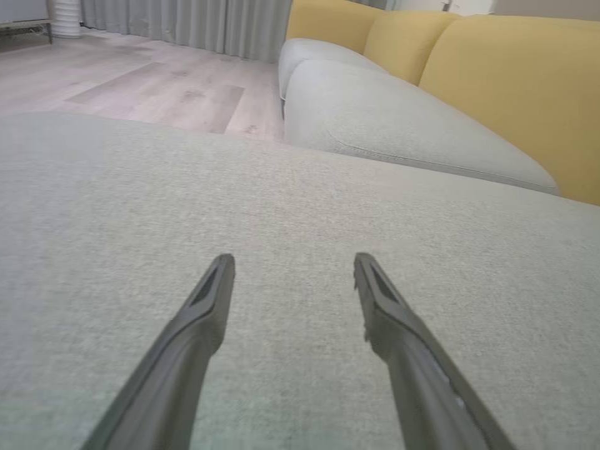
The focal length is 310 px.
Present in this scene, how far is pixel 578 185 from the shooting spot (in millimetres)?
675

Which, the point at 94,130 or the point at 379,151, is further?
the point at 379,151

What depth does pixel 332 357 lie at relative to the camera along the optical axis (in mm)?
146

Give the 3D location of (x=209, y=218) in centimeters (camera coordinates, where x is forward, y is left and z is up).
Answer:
(21.1, 6.3, 0.4)

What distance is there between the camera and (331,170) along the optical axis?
328 mm

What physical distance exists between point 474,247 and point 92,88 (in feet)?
6.12

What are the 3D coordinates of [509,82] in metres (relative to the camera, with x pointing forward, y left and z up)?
(0.928, -0.628, 0.428)

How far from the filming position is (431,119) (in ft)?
2.37

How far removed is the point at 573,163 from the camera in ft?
2.27

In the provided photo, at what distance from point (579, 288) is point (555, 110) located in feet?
2.46

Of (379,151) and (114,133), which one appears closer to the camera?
(114,133)

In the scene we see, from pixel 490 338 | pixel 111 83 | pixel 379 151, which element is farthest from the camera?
pixel 111 83

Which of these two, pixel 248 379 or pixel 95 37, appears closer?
pixel 248 379

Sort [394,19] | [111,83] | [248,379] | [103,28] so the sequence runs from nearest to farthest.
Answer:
[248,379] → [111,83] → [394,19] → [103,28]

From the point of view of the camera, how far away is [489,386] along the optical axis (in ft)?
0.49

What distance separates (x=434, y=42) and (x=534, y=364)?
5.494 feet

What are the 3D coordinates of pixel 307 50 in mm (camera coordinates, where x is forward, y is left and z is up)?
(1683, -39, 941)

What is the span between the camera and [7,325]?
0.13 meters

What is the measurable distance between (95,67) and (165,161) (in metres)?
2.12

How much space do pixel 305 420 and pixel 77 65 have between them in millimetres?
2358

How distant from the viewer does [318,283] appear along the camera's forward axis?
18.2cm

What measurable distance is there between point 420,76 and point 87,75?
1.79 m

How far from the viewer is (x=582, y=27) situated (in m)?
0.77
